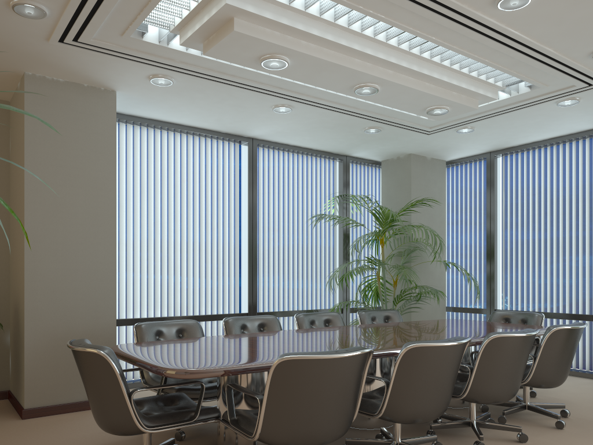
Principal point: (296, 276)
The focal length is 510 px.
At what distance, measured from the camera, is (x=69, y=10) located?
135 inches

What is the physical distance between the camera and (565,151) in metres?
6.63

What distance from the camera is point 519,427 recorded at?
384cm

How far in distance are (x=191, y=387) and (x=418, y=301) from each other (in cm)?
382

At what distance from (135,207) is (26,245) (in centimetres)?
152

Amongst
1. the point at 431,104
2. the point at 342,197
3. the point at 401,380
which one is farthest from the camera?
the point at 342,197

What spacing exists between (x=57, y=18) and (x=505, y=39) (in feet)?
10.7

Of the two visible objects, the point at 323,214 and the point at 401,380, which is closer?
the point at 401,380

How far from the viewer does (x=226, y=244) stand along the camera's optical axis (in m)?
6.51

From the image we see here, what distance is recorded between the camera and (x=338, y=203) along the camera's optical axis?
7608 millimetres

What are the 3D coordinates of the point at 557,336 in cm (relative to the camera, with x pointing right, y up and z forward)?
(209, -48, 409)

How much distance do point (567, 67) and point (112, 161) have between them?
4.18 m

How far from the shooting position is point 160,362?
9.72 feet

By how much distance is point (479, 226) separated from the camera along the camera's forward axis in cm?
766

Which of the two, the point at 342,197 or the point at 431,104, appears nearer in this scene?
the point at 431,104

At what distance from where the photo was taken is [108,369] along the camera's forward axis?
9.27 ft

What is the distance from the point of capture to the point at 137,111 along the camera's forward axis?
5548 mm

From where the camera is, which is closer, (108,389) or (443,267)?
(108,389)

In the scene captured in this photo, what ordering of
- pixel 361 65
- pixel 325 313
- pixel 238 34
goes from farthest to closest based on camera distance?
pixel 325 313, pixel 361 65, pixel 238 34

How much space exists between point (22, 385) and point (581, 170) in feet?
22.0

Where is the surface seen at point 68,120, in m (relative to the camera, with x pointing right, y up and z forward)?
(-2.09, 1.43, 4.68)

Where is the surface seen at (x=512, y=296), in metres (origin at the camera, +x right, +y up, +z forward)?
(3.06, -0.28, 7.23)

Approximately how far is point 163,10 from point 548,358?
3.91 metres
